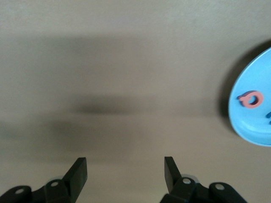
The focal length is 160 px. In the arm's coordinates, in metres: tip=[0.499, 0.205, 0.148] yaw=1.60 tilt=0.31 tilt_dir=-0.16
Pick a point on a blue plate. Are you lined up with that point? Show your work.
Blue plate: pixel (254, 126)
Spot straight below the gripper: (134, 101)
Gap right in the image ≈ 0.229 m
Gap up in the image ≈ -0.050 m
Image right, in the arm's axes = (cos(yaw), sin(yaw)) = (cos(1.60), sin(1.60)) = (-0.029, 1.000)
Image up, in the arm's axes = (-sin(yaw), cos(yaw)) = (-1.000, -0.029)
Move = gap right · image right + gap up · image up = 0.229 · (-0.029, 1.000) + (-0.050) · (-1.000, -0.029) = (0.043, 0.230) m
Target = tip + move = (0.499, 0.205) + (0.043, 0.230) = (0.542, 0.435) m
Distance to move = √(0.043² + 0.230²) = 0.234 m
Lined up (within 0.02 m)? 0.234 ≥ 0.02, so no
